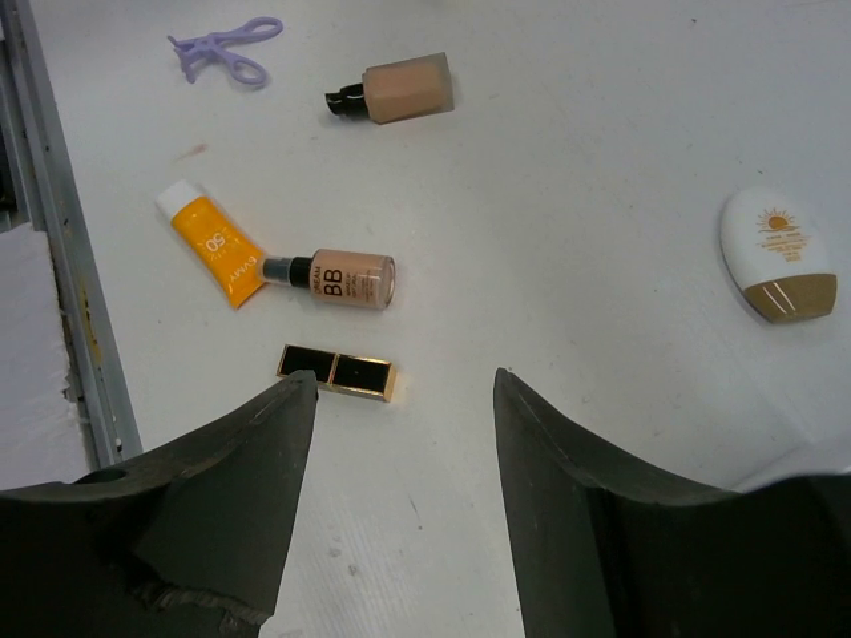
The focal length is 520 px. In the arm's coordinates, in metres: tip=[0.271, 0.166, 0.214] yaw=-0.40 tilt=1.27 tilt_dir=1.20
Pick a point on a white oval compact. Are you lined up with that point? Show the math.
White oval compact: pixel (775, 253)
Spot straight below the gripper: (444, 469)
Gap right in the image: about 0.215 m
Gap up in the image: about 0.129 m
Image right, in the arm's axes = (cos(yaw), sin(yaw)) = (cos(-0.40), sin(-0.40)) = (0.921, -0.389)
Image up, in the arm's axes = (-sin(yaw), cos(yaw)) = (0.389, 0.921)
Move = gap right * image right + gap up * image up = 0.215 * (0.921, -0.389) + 0.129 * (0.389, 0.921) = (0.248, 0.035) m
Target = tip + move = (0.271, 0.166) + (0.248, 0.035) = (0.519, 0.201) m
Distance to move = sqrt(0.248^2 + 0.035^2) = 0.250 m
Lined up (within 0.02 m)? 0.250 >= 0.02, so no
